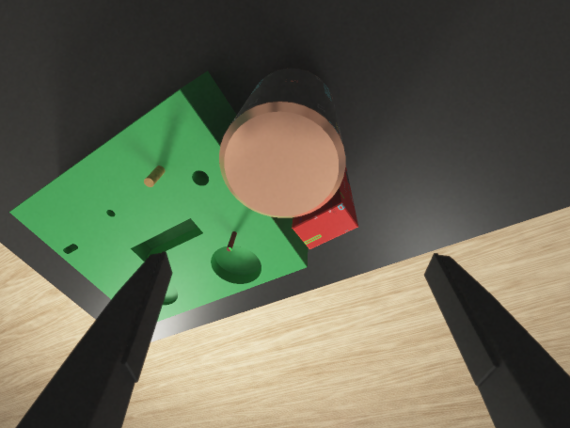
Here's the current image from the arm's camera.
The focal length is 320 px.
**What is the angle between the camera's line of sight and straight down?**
34°

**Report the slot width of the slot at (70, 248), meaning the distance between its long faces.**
0.7 cm

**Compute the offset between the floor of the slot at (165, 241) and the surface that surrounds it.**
1.8 cm

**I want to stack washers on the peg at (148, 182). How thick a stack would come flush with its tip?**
2.0 cm

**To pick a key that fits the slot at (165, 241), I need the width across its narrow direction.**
1.8 cm

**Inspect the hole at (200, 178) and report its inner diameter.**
1.3 cm

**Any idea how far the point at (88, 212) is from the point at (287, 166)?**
19.2 cm

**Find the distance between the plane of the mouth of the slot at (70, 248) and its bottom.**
0.7 cm

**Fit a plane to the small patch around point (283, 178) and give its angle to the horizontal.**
0°

